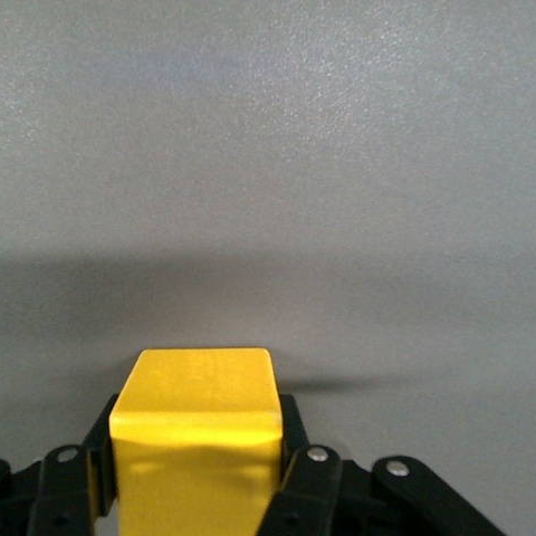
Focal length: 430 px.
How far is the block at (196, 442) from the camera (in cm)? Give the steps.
Real size ~ 4.9 cm
Opposite edges: (112, 442), (281, 442)
Apparent size = 281 - 112 = 169 px
Depth = focal length * real size / apparent size = 430 * 4.9 / 169 = 12.5 cm
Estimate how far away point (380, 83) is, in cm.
15.6
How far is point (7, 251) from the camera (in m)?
0.162
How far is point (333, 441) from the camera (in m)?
0.181
